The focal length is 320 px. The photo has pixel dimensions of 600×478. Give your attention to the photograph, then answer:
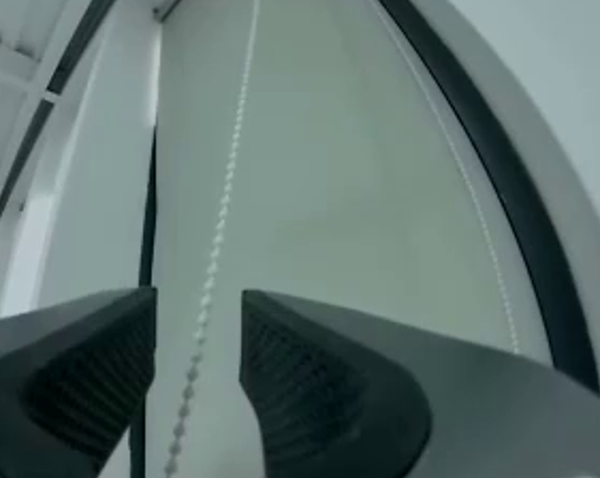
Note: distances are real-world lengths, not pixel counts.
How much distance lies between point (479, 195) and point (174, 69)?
0.903 meters

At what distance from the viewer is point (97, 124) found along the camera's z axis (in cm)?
70.6

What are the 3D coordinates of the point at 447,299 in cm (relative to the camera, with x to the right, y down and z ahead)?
(16.3, 7.1, 37.8)

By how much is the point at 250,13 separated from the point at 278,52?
199 millimetres

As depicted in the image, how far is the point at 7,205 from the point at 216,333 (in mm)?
3482

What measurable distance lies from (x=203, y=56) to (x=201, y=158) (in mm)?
330

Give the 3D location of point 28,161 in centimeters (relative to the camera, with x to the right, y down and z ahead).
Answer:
(-211.1, -49.9, 191.9)

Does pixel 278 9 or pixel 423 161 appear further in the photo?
pixel 278 9

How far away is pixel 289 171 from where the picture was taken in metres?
0.536

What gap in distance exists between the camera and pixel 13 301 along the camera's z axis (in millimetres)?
1031

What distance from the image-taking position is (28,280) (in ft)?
3.607

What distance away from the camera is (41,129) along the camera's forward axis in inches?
64.84

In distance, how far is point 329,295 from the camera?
0.465 meters

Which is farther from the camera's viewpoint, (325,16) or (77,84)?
(77,84)

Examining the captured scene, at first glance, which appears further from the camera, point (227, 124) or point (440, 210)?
point (227, 124)

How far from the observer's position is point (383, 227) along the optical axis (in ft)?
1.424

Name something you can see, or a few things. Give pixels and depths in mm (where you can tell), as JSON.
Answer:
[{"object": "blind", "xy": [361, 171], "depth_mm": 461}, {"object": "chain", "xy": [220, 218]}]

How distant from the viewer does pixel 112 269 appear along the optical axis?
669mm
